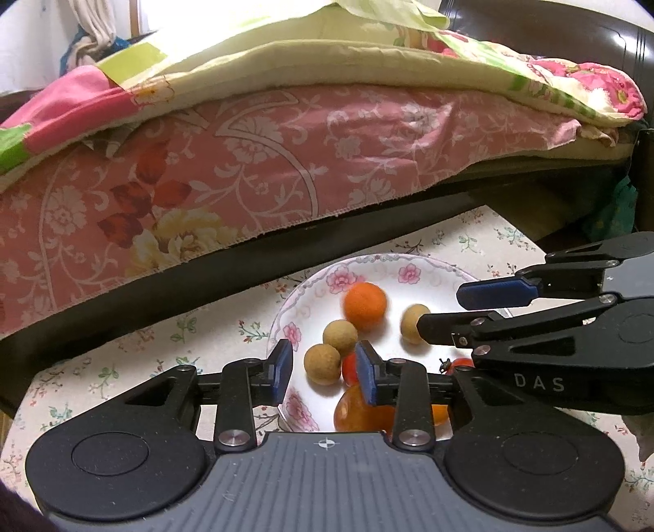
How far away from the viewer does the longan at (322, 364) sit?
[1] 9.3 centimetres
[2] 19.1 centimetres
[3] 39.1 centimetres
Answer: 2
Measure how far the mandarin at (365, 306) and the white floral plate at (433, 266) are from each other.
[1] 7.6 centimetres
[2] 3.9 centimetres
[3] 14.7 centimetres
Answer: 1
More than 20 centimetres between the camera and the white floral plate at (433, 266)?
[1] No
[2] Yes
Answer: 2
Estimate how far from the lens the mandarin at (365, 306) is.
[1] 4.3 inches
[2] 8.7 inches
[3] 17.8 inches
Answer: 2
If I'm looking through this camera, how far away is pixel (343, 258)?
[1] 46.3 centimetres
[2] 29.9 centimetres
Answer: 2
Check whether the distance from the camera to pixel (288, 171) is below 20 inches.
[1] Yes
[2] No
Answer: 1
